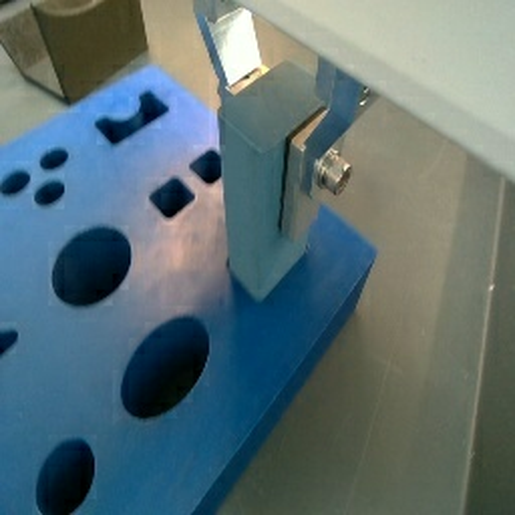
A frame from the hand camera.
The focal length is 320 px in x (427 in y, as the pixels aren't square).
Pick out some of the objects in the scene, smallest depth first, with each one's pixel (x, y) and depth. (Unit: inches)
- blue board with holes: [137, 377], 6.3 in
- brown box: [67, 49], 12.1 in

